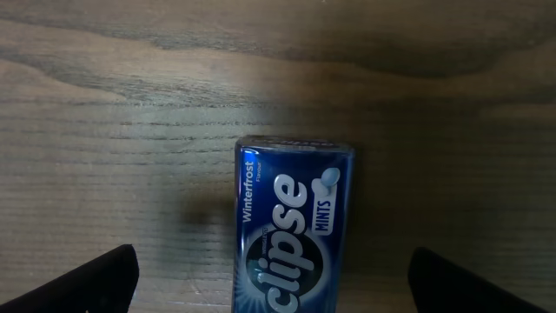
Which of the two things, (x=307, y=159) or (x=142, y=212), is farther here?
(x=142, y=212)

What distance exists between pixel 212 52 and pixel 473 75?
0.10 meters

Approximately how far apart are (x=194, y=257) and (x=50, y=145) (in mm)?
75

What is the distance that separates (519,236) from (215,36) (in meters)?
0.15

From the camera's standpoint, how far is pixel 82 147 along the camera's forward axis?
0.377ft

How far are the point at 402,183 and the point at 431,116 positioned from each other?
0.093 feet

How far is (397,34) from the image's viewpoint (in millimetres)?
106

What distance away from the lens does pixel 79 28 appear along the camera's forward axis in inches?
4.22

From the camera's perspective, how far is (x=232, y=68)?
0.357 ft

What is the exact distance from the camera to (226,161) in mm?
115

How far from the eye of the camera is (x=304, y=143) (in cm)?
10.6

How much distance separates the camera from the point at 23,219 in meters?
0.12

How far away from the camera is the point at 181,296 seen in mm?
126

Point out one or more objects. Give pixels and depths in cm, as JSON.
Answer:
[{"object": "mint pack", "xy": [294, 235], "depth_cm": 9.6}]

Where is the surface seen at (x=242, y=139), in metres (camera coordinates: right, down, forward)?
(-0.013, -0.008, 0.111)

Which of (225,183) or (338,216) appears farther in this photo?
(225,183)

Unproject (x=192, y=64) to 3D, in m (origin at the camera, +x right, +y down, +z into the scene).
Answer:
(-0.032, -0.036, 0.109)
